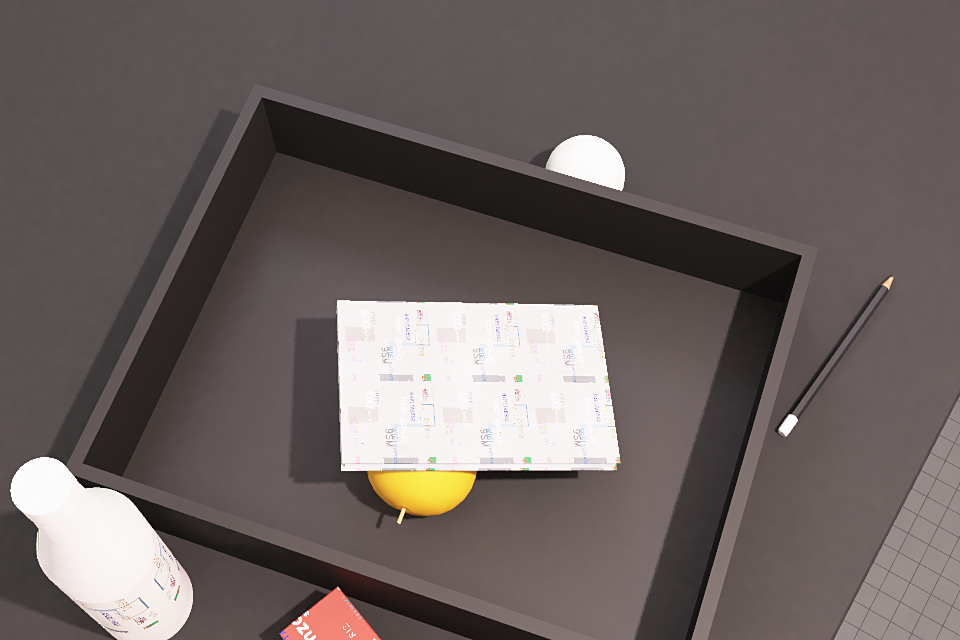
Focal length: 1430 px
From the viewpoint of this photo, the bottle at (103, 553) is 76.7cm away.
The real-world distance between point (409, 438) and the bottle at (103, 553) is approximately 19.7cm.
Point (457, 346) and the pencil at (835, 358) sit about 26.4cm from each other.
